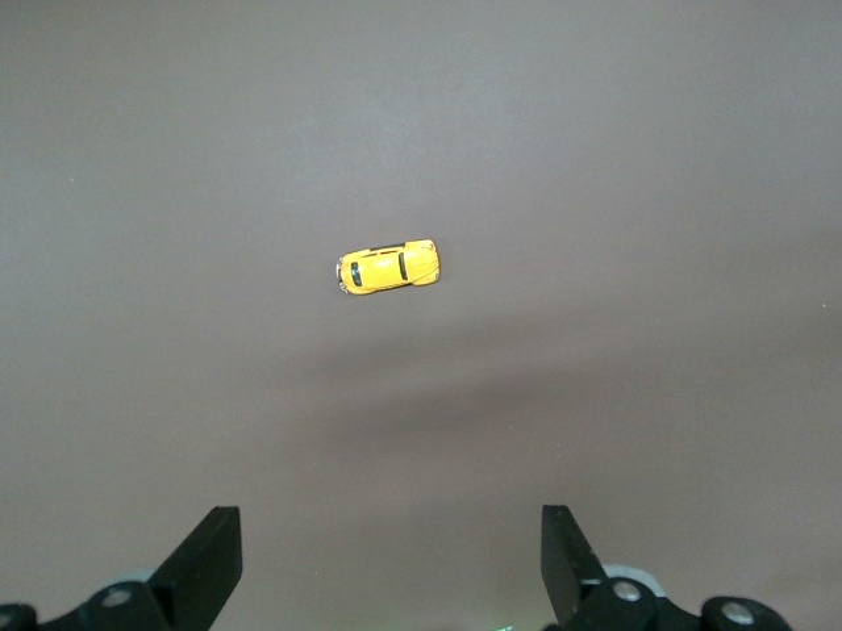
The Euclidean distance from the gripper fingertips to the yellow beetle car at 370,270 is 38.6 cm.
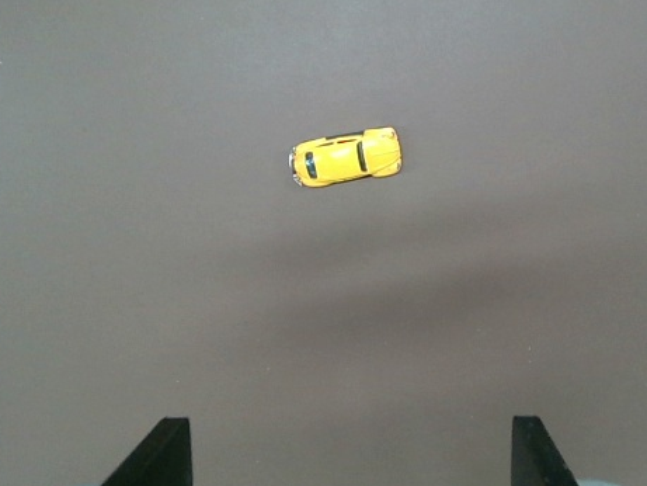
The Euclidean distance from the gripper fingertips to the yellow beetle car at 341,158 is 37.8 cm.
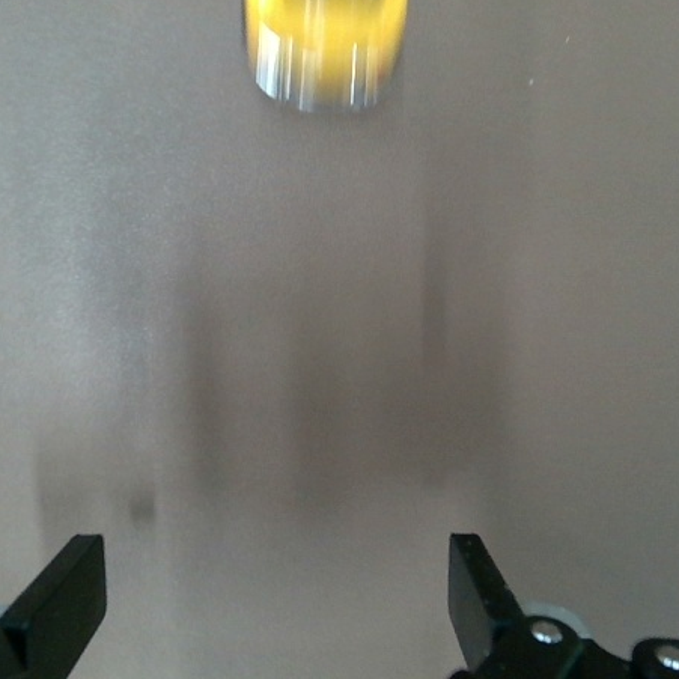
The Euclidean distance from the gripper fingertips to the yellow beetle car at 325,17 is 14.4 cm.
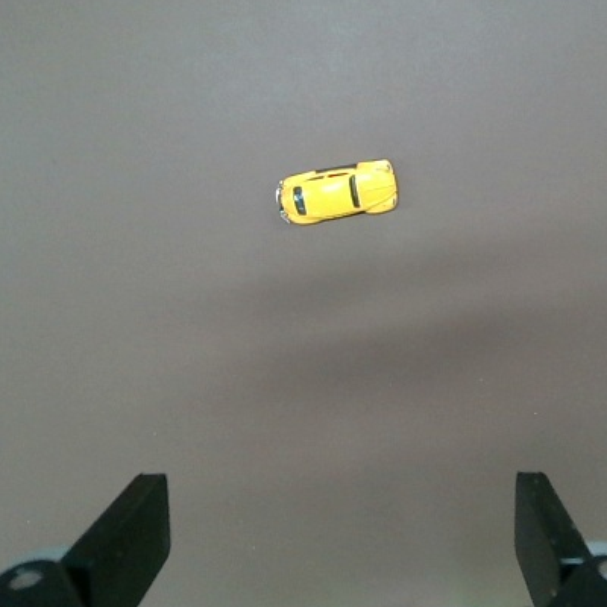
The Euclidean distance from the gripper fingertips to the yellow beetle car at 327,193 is 37.7 cm.
